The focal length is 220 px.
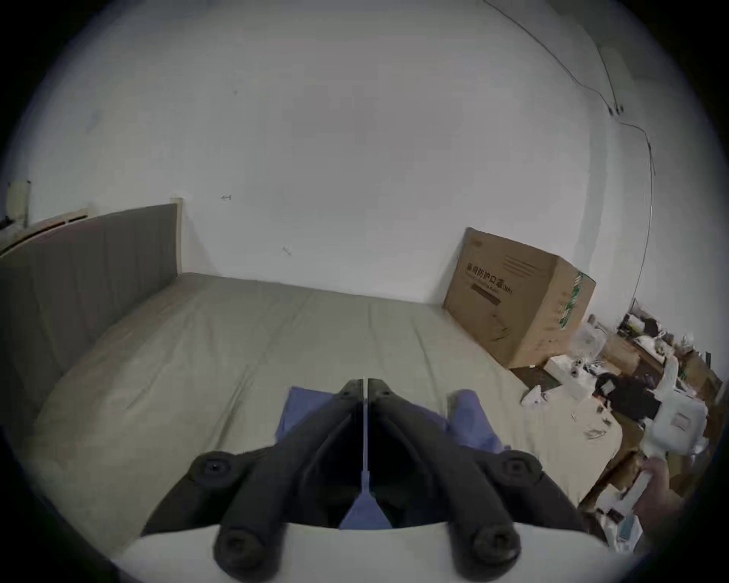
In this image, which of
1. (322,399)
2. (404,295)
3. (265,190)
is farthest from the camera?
(404,295)

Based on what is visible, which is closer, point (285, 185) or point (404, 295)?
point (285, 185)

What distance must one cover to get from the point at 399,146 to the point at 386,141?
0.07 metres

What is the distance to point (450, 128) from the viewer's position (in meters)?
0.85

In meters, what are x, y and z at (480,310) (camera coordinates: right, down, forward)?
(0.564, 0.088, 0.955)

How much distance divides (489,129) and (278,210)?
1.25m

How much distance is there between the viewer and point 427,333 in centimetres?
88.4

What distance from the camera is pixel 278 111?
70.2cm

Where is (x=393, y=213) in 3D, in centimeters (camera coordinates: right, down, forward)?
(14.1, -38.5, 100.1)

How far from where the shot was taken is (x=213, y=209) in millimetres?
822

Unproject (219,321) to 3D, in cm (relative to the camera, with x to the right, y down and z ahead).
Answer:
(-48.3, 9.6, 61.1)

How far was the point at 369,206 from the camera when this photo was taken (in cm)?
96.8

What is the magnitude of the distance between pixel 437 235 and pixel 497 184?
52.1cm

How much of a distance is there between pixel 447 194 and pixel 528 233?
2.324 ft

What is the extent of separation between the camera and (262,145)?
75.9 centimetres

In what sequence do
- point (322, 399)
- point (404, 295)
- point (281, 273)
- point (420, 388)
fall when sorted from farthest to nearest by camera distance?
point (404, 295), point (281, 273), point (420, 388), point (322, 399)

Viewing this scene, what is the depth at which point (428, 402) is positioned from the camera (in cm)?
50.8

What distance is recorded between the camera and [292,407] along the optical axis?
0.41 meters

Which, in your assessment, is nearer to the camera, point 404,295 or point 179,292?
point 179,292

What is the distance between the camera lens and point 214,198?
80.5 cm

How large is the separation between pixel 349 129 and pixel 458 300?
104.2 cm

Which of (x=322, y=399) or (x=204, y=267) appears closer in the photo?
(x=322, y=399)

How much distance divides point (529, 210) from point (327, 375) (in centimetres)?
151.9
